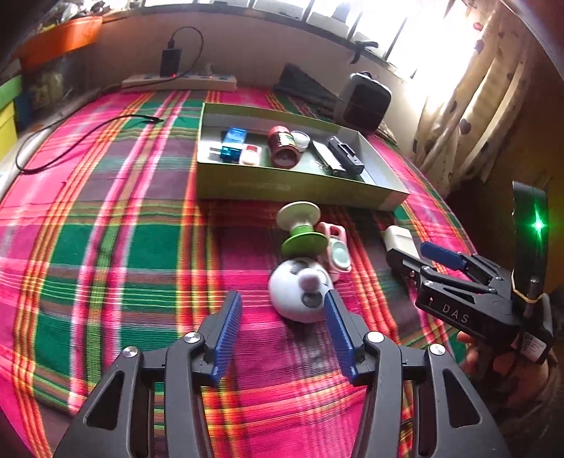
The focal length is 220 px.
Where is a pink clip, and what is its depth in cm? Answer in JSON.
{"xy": [337, 258], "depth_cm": 15.0}
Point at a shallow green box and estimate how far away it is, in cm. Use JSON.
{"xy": [376, 190], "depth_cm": 21.4}
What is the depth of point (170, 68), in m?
0.31
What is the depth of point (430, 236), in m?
0.26
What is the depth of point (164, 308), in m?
0.11
